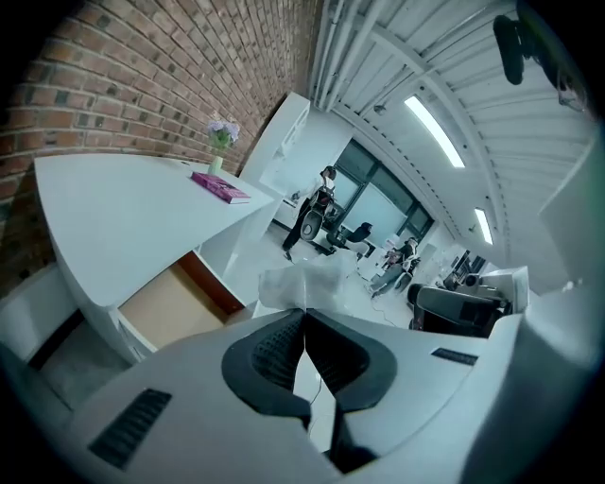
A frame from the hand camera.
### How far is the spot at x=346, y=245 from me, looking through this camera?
2.70 meters

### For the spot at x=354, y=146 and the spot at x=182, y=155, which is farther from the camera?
the spot at x=354, y=146

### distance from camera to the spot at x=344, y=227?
3.72 meters

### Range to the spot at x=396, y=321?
2.22 meters

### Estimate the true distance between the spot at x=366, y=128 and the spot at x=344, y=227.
2.46 meters

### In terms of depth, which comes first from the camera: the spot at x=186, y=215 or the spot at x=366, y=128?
the spot at x=186, y=215

